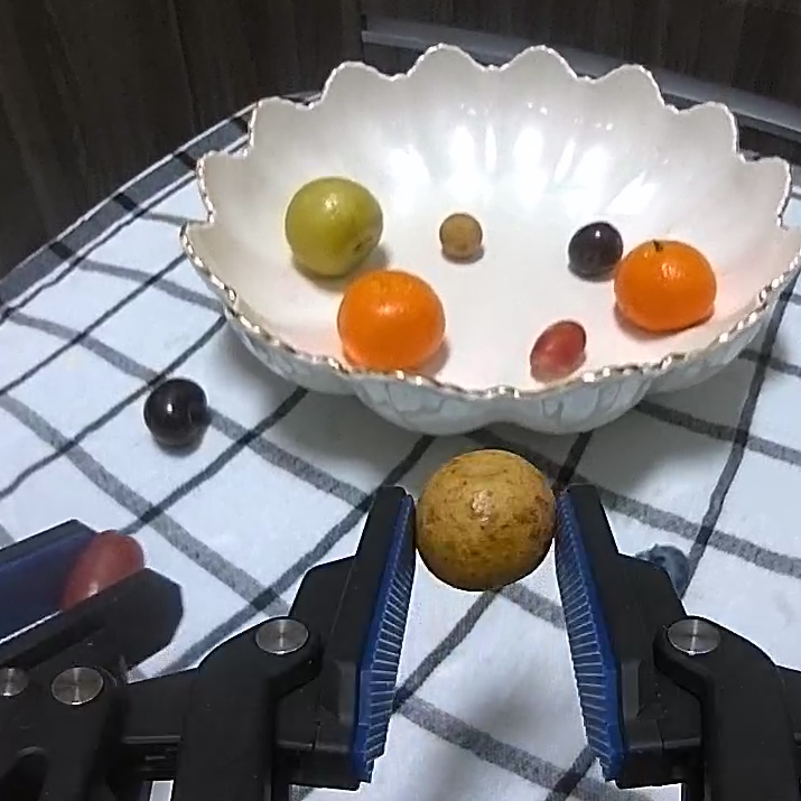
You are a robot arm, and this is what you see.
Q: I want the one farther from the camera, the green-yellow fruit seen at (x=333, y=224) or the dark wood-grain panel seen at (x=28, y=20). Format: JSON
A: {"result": "dark wood-grain panel"}
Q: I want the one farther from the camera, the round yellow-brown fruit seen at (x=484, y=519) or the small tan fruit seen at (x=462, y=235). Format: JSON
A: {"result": "small tan fruit"}
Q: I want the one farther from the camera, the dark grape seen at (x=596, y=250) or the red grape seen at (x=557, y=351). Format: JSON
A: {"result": "dark grape"}
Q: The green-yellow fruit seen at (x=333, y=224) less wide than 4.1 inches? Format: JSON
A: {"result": true}
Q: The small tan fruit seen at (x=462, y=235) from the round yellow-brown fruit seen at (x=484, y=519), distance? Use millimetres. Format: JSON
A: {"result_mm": 243}
